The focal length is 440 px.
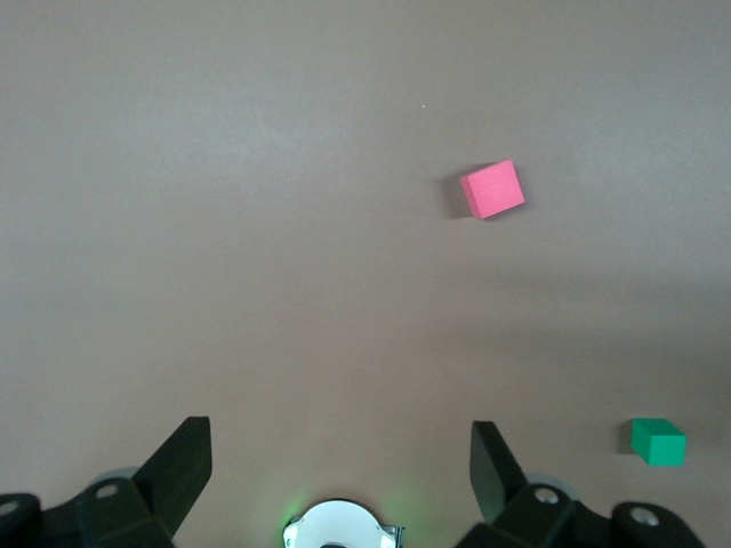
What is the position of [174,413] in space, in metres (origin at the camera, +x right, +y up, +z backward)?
(-0.321, -0.222, -0.725)

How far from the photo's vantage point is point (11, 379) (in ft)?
2.385

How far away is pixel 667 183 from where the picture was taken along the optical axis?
0.618m

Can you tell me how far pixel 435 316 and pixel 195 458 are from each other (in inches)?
21.89

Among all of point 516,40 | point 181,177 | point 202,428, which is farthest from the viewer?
point 181,177

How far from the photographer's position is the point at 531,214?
636mm

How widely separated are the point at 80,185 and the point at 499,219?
0.626m

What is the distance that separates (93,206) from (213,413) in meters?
0.373

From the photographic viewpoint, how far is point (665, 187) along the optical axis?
0.619 metres

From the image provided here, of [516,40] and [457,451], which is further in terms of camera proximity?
[457,451]

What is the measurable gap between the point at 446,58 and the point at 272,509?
2.492ft

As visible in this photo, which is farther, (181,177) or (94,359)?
(94,359)

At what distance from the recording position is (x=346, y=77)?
613 millimetres

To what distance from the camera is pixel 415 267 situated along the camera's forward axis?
659 millimetres

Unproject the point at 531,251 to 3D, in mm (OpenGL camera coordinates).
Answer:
(238, 40, -646)

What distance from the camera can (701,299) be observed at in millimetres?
647

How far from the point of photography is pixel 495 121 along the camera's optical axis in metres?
0.614
